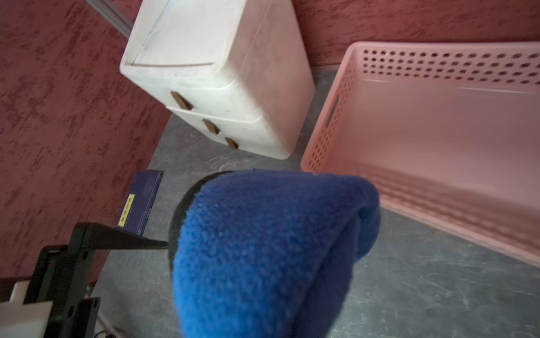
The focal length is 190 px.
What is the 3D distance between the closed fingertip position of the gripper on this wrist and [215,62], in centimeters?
22.3

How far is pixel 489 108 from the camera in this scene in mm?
301

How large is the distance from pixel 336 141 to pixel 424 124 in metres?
0.149

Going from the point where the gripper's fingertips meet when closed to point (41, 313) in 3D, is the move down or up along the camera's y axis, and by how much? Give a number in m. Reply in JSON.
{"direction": "down", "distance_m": 0.059}

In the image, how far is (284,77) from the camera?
328mm

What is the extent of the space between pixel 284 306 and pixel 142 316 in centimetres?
58.5

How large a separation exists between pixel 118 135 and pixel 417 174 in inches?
30.96

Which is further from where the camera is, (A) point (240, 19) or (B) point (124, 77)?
(B) point (124, 77)

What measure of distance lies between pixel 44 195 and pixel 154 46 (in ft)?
1.593

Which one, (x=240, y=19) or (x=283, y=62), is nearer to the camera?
(x=240, y=19)

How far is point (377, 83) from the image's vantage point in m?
0.394

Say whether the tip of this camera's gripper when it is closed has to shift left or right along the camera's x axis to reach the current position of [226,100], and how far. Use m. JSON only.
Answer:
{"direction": "left", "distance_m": 0.057}

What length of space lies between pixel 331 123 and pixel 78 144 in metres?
0.670

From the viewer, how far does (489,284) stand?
24.7 cm

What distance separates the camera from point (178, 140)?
0.619 meters

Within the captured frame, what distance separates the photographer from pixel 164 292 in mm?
450

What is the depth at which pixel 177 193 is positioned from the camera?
54.1cm

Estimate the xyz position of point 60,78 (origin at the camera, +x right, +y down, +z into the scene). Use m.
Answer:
(-0.521, -0.205, 0.475)

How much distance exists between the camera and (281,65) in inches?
12.39

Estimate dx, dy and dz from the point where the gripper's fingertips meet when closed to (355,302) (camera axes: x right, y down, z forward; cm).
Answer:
(14.0, 14.8, 20.2)

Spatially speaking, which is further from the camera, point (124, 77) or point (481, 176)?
point (124, 77)

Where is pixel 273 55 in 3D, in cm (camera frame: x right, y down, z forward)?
(1.0, -15.8, 29.0)

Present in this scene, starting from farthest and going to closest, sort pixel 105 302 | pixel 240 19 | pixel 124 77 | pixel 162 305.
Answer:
1. pixel 124 77
2. pixel 105 302
3. pixel 162 305
4. pixel 240 19

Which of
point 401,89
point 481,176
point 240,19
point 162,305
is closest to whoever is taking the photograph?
point 240,19

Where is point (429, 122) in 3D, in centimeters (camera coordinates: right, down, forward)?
(28.5, -7.2, 33.2)

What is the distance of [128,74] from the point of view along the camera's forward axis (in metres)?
0.331

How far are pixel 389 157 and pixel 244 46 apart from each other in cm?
29.8
